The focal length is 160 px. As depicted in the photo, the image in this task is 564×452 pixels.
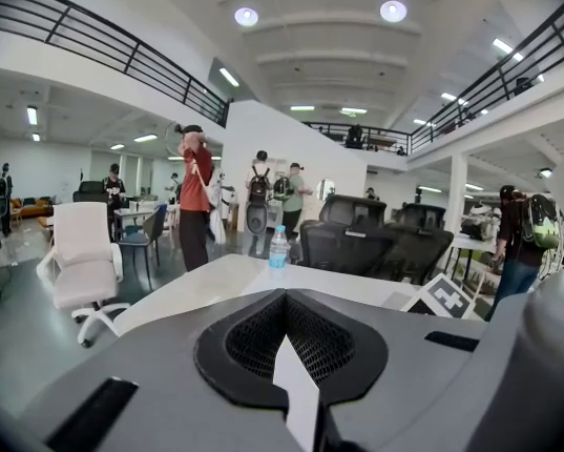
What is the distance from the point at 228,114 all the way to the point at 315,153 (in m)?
2.765

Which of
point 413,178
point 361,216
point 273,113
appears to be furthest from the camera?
point 413,178

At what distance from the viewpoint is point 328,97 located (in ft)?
17.088

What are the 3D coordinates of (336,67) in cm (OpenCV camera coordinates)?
(183.3, -517.9, 363.0)

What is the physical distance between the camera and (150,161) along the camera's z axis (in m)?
5.175

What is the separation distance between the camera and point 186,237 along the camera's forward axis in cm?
138.3

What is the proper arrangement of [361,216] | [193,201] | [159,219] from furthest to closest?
[159,219], [193,201], [361,216]

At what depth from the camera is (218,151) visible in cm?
463.4

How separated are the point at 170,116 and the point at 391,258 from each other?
413.7 centimetres

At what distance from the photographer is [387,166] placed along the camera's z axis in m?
4.229

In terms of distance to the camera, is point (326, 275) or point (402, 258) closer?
point (326, 275)

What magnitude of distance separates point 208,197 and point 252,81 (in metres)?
5.549

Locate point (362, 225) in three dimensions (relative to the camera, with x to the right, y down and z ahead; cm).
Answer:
(37.1, 0.2, 68.5)

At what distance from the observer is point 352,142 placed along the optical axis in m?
4.572

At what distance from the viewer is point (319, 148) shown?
3443 millimetres

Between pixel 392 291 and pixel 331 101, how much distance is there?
7.540 meters

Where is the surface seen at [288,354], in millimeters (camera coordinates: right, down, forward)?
(14, 293, 311)

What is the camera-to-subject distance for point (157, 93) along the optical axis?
191.1 cm

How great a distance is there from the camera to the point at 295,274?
689 mm

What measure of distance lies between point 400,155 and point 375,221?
5289mm

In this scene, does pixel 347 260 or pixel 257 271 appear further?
pixel 347 260

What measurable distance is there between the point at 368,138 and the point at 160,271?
6.239 metres
